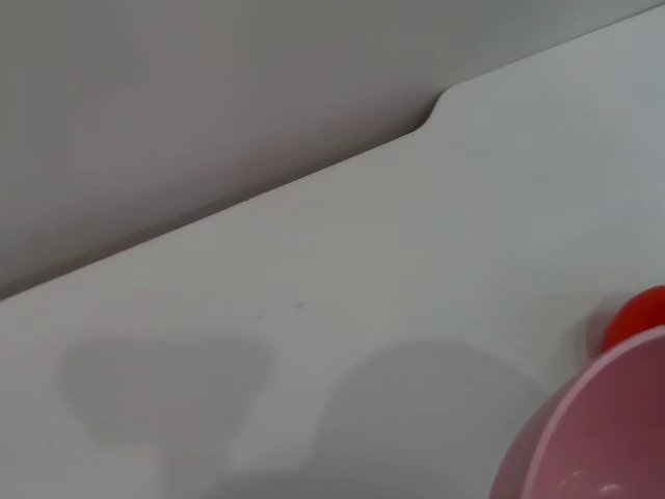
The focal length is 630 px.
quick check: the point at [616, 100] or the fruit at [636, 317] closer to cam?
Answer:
the fruit at [636, 317]
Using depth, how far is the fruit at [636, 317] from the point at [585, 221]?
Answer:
9.4 cm
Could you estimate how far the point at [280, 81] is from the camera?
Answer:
37.2 cm
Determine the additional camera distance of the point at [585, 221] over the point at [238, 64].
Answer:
8.2 cm
